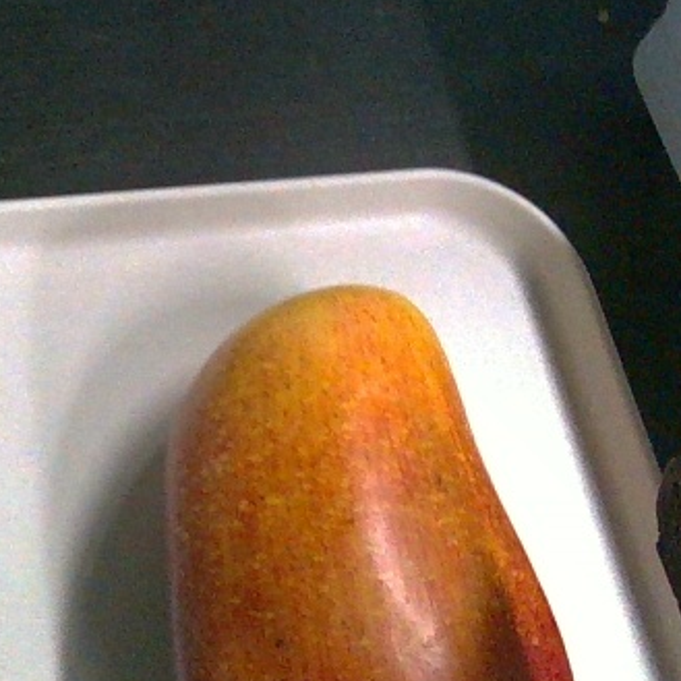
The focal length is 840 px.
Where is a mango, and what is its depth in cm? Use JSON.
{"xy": [363, 557], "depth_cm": 11.4}
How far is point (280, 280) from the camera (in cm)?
19.0
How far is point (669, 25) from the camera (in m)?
0.188
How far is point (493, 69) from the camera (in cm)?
22.7
